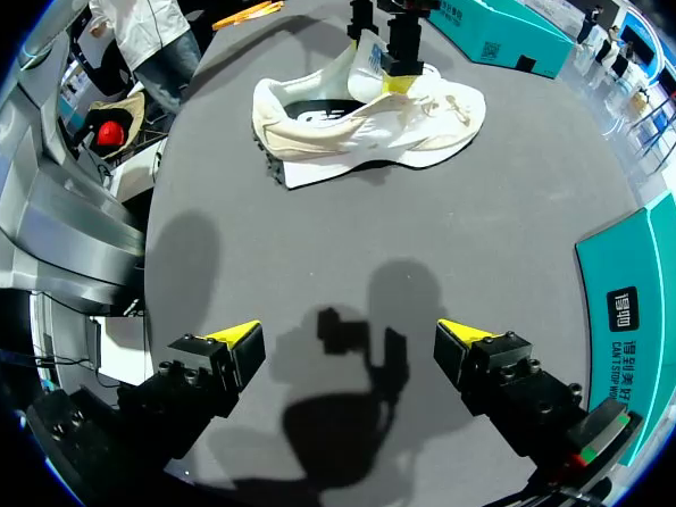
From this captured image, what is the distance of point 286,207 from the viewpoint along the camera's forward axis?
269mm

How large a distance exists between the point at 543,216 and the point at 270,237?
1.153 ft

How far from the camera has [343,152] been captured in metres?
0.246

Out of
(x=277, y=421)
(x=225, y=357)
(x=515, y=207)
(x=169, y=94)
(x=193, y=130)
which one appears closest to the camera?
(x=225, y=357)

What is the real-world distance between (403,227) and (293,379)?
0.648 ft

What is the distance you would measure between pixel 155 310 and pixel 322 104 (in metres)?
0.342

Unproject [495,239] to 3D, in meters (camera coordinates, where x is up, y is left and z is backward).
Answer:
(0.014, -0.181, -0.235)

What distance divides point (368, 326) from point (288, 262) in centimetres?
10.7

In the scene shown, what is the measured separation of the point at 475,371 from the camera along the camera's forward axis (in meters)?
0.067

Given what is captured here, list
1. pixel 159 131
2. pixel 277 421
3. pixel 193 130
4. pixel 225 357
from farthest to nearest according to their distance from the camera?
pixel 159 131 → pixel 193 130 → pixel 277 421 → pixel 225 357

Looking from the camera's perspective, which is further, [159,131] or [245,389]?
[159,131]

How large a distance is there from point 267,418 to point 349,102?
36.7 centimetres

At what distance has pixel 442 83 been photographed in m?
0.194

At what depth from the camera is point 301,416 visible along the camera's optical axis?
21.1cm

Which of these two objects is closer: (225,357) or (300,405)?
(225,357)

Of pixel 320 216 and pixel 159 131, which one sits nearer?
pixel 320 216

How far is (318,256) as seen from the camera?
25.2 cm

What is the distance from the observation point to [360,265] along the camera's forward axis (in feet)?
0.804

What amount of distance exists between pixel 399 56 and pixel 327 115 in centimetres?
12.5

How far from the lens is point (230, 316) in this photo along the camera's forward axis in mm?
245

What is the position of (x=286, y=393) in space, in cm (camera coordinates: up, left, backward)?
(-14.8, 5.5, -21.9)

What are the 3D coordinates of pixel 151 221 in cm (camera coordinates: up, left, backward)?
(4.5, 29.1, -29.0)

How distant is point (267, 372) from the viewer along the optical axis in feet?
0.742
